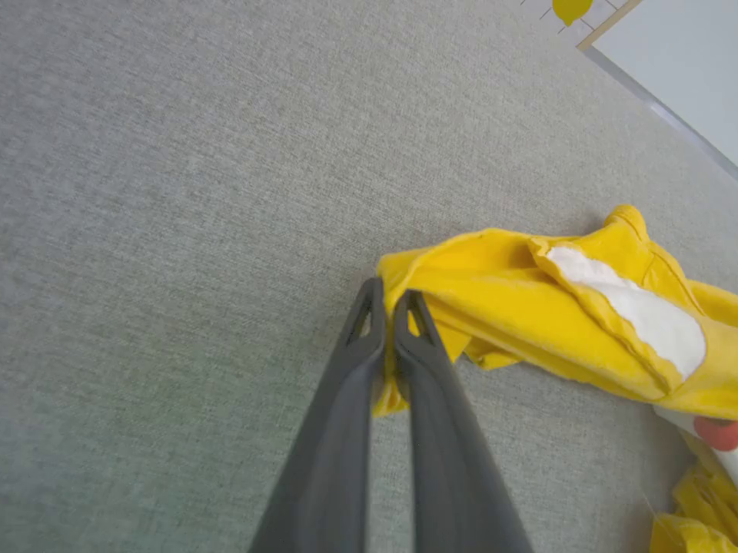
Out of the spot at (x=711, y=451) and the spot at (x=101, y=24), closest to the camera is the spot at (x=101, y=24).
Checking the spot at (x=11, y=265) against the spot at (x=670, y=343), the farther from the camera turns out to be the spot at (x=670, y=343).
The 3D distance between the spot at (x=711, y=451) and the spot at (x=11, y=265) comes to 29 centimeters.
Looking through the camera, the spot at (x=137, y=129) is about 12 centimeters away.
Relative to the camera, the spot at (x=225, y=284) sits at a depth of 12 centimeters.
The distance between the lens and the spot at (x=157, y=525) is 10 centimeters.
